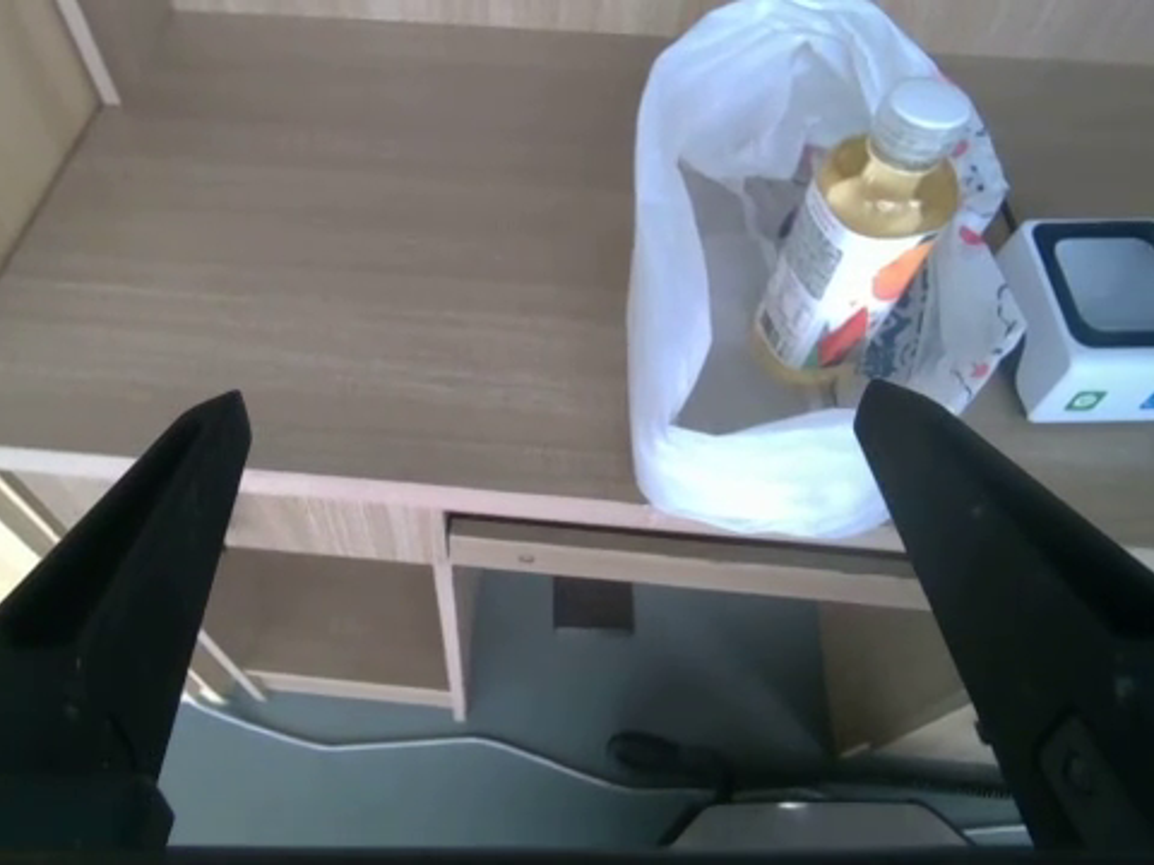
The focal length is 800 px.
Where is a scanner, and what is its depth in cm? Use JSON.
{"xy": [1126, 337], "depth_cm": 43.3}
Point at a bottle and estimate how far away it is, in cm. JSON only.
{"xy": [849, 229], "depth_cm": 38.4}
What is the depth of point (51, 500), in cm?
54.2
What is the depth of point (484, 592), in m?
1.135
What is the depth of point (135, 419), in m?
0.456
